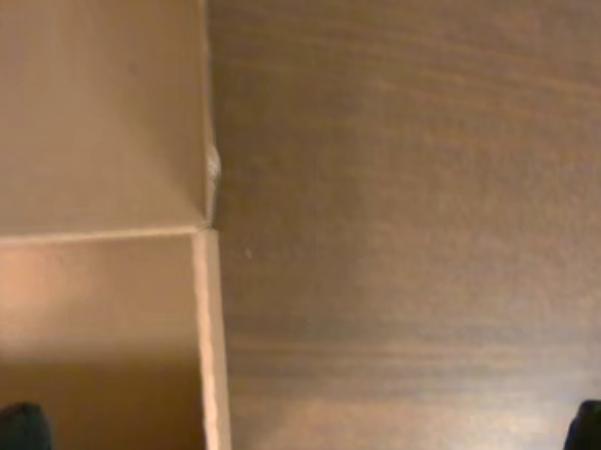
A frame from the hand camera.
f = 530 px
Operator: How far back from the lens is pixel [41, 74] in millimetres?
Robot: About 211 millimetres
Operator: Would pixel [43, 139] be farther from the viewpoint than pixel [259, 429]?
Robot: Nope
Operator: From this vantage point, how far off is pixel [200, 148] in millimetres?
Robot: About 200 millimetres
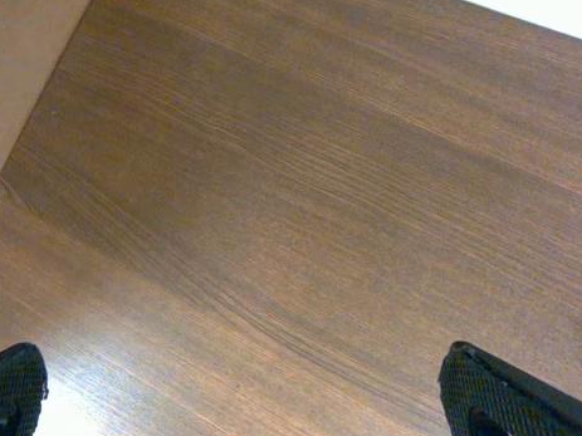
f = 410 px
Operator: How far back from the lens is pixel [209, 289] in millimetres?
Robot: About 437 millimetres
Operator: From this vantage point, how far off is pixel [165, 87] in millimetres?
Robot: About 472 millimetres
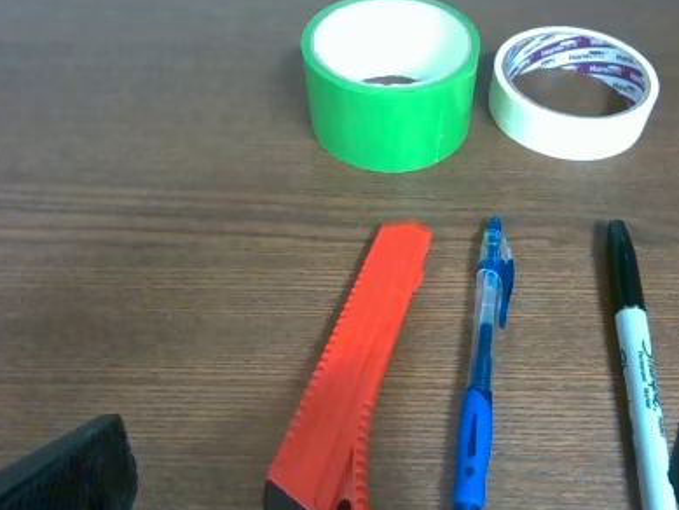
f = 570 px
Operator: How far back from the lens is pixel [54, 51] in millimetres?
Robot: About 379 millimetres
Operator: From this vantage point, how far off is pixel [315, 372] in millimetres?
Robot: About 221 millimetres
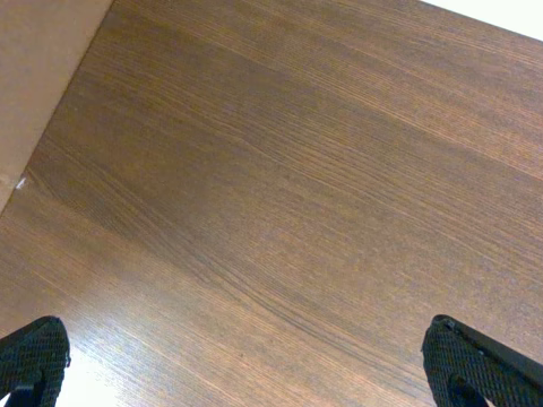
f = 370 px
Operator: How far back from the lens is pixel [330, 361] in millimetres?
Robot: About 413 millimetres
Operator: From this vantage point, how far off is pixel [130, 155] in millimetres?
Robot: About 473 millimetres
